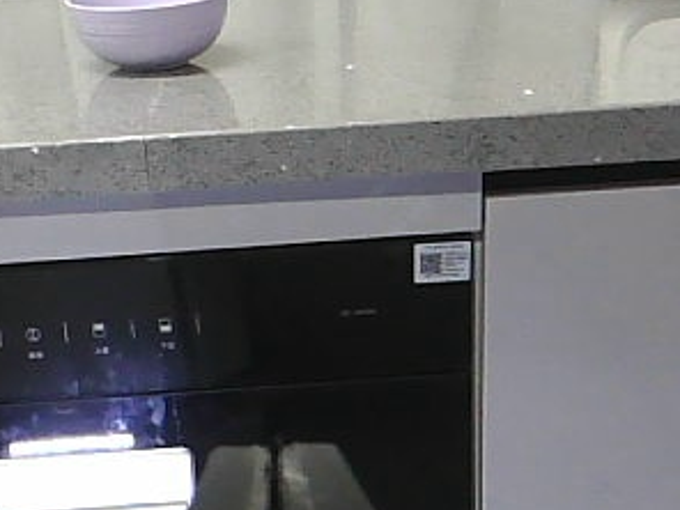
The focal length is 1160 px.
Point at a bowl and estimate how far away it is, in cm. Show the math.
Position in the image: (148, 24)
Opposite edges: (76, 25), (221, 25)
Apparent size = 221 - 76 = 145 px
Actual size ≈ 11.3 cm
Distance = focal length · actual size / apparent size = 1160 · 11.3 / 145 = 90.4 cm
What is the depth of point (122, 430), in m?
0.850
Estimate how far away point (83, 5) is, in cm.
95.7
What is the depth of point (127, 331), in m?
0.819
